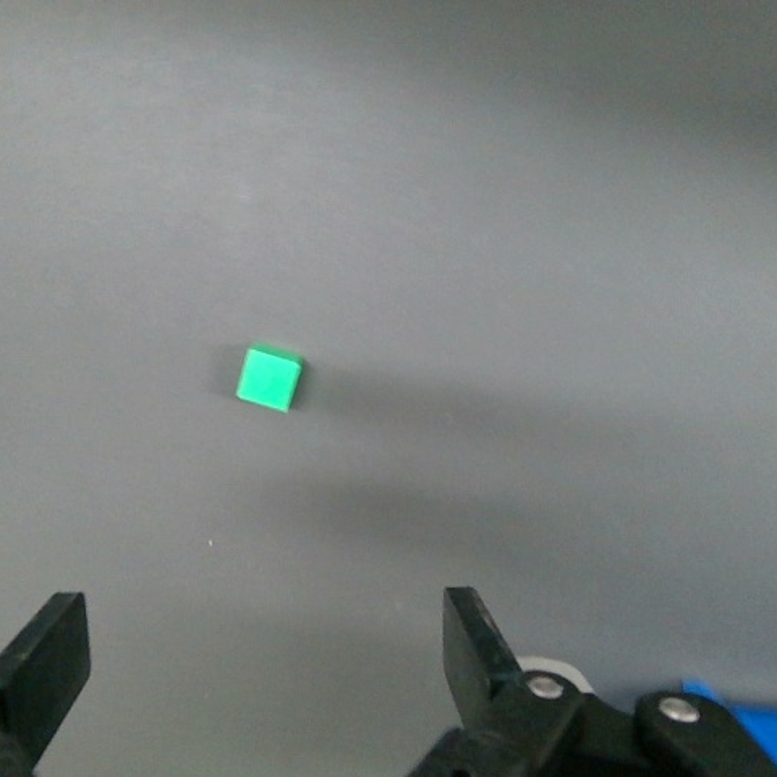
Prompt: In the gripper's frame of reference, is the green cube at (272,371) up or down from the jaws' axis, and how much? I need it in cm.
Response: 5.4 cm up

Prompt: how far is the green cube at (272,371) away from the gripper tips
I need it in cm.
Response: ~29.2 cm

